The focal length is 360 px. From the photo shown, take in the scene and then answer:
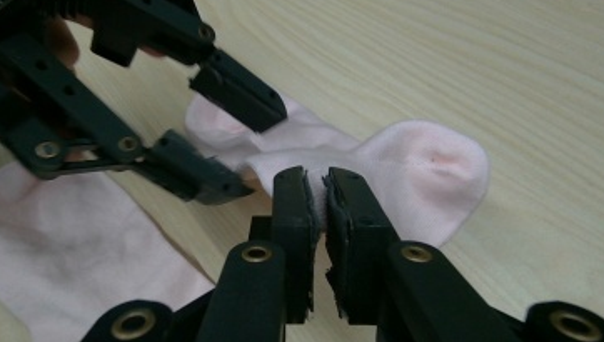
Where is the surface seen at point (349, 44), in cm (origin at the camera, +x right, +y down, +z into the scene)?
(3.3, -8.9, 25.7)

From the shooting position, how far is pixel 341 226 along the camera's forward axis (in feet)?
0.266

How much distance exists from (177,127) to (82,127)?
0.401 feet

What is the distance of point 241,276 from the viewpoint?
0.064 metres

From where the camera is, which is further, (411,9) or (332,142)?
(411,9)

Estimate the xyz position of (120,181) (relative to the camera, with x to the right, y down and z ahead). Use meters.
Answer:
(-0.110, 0.006, 0.214)

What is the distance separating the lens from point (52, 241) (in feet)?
0.646

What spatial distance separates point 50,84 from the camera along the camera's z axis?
0.107 meters

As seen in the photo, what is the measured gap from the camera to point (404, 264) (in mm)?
69

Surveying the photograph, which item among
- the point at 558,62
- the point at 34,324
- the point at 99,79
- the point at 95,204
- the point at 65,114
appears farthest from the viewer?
the point at 99,79

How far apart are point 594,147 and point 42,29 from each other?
263 millimetres

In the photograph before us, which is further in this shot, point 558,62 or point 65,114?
point 558,62

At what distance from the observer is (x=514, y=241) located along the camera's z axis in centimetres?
17.8

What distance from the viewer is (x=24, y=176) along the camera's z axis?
218 mm

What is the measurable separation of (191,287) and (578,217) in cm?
19.1

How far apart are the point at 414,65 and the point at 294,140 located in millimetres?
109

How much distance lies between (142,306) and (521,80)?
0.808 ft

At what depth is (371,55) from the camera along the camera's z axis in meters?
0.249

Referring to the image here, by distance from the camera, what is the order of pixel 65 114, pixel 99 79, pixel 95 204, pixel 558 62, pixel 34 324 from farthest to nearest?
1. pixel 99 79
2. pixel 558 62
3. pixel 95 204
4. pixel 34 324
5. pixel 65 114

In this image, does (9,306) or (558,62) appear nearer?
(9,306)

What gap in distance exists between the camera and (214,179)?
0.416 feet

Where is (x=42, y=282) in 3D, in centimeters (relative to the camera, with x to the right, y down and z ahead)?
(-13.8, 5.9, 18.4)

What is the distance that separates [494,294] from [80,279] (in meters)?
0.202
